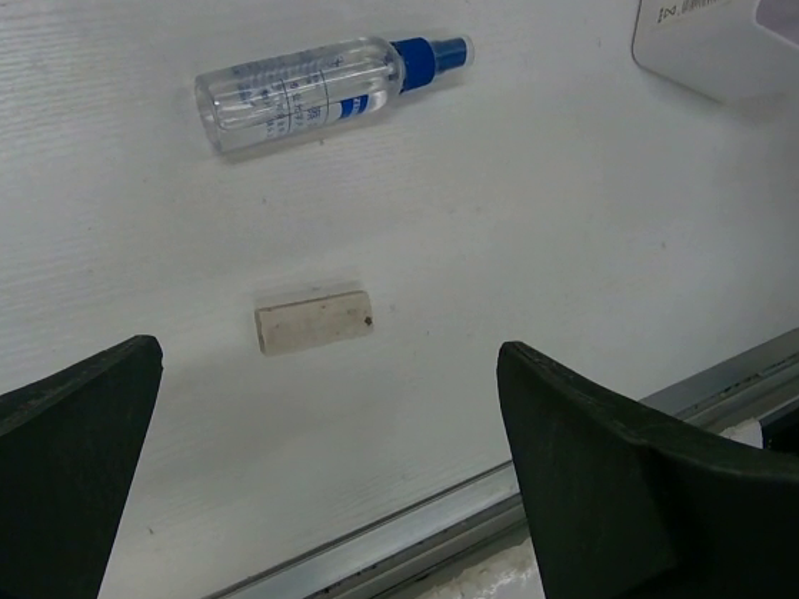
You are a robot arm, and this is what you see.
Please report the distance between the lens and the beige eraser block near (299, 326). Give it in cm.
25.4cm.
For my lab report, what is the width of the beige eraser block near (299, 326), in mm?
21mm.
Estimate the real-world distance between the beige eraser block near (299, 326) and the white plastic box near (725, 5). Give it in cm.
26.5cm.
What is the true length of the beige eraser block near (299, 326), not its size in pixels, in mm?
54mm.
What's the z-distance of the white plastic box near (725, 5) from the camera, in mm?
276mm.
